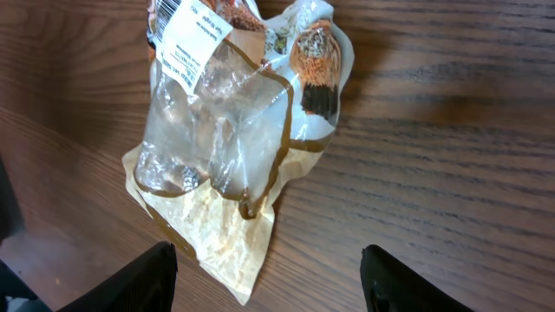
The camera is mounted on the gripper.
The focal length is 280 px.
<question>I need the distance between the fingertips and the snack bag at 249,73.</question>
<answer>about 8.1 centimetres</answer>
